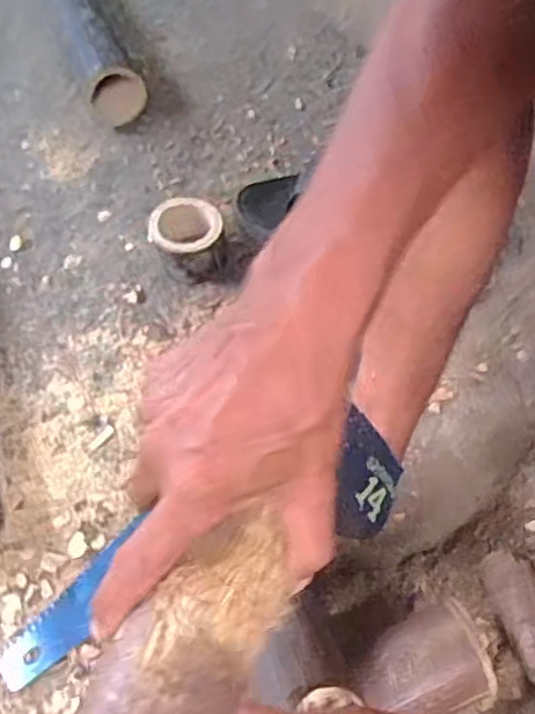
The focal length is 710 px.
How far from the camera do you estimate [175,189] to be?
890 millimetres

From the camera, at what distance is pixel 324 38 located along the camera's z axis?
3.218 feet

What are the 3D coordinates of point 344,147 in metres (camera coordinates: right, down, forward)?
(0.034, -0.086, 0.318)

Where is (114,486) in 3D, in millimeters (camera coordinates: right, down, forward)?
(-147, 127, 687)

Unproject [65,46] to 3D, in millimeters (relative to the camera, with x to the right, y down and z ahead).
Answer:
(-248, -377, 985)

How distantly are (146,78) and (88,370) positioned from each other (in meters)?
0.434

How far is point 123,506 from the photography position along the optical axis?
0.678 metres

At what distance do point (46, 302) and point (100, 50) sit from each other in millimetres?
297

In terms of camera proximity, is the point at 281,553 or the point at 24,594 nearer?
the point at 281,553

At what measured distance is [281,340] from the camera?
292 mm

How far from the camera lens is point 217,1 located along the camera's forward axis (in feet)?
3.458

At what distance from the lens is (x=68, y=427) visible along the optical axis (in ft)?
2.383

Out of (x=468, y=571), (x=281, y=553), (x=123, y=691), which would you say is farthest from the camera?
(x=468, y=571)

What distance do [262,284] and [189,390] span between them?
54 mm

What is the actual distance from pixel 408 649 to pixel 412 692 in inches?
1.23

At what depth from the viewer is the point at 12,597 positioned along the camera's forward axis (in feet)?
2.090

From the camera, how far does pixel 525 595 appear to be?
0.539 m

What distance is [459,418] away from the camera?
0.664 m

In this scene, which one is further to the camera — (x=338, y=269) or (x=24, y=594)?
(x=24, y=594)

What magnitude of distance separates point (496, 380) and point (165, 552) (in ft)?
1.555

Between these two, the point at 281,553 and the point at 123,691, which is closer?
the point at 123,691

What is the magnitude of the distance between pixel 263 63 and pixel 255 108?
0.076 metres

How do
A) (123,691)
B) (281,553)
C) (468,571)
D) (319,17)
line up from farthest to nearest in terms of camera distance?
(319,17) → (468,571) → (281,553) → (123,691)
